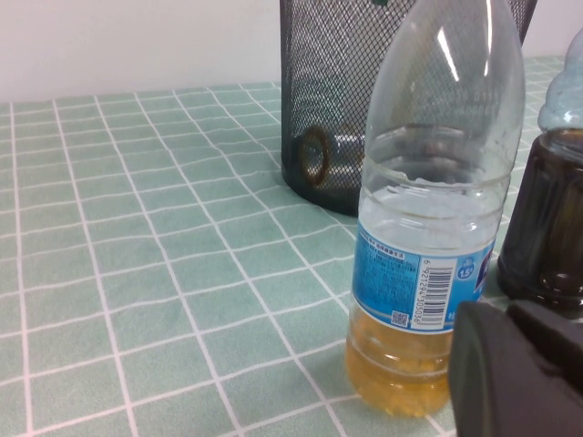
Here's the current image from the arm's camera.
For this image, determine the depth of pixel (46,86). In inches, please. Roughly 25.7 inches.
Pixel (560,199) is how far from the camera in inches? Roughly 12.6 inches.
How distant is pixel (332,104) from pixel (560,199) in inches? Roughly 7.2 inches.
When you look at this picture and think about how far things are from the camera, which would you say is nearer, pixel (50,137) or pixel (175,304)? Pixel (175,304).
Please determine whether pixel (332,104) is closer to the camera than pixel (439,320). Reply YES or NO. NO.
